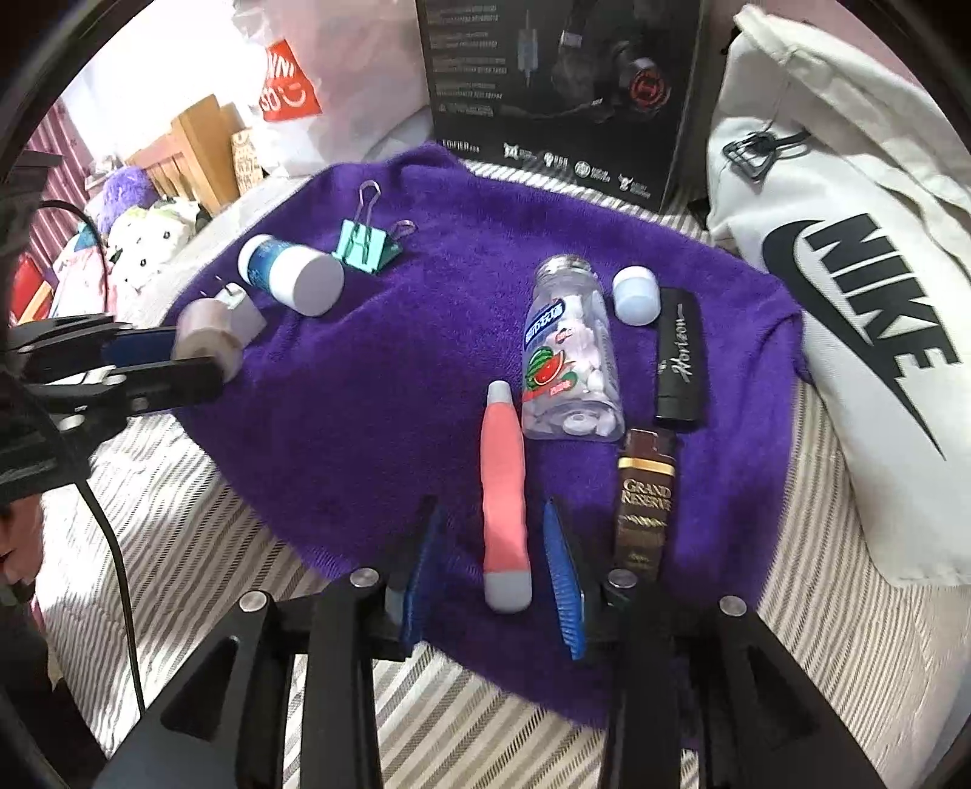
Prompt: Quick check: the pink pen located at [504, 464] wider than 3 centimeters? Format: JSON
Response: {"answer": false}

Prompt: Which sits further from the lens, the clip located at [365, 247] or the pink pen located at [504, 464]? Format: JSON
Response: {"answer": "clip"}

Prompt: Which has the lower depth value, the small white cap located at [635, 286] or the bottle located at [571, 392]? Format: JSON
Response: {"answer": "bottle"}

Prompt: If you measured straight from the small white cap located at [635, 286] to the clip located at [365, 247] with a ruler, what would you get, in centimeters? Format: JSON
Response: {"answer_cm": 15.4}

